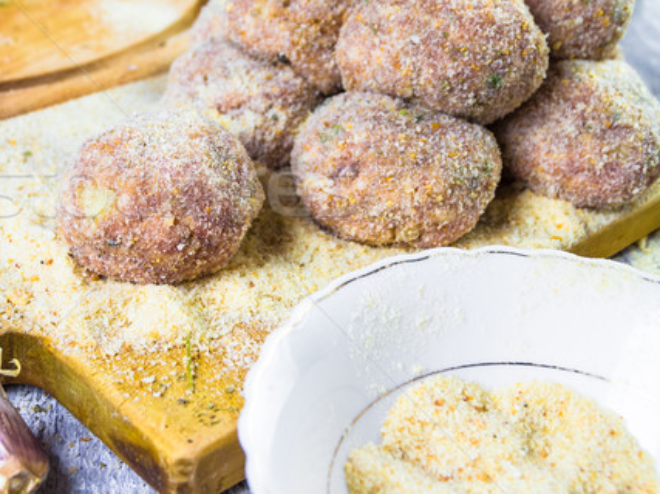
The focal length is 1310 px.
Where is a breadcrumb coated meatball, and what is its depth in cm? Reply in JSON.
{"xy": [393, 170], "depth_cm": 36.7}
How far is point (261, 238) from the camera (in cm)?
38.5
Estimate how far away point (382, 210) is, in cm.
36.9
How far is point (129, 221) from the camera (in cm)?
35.4
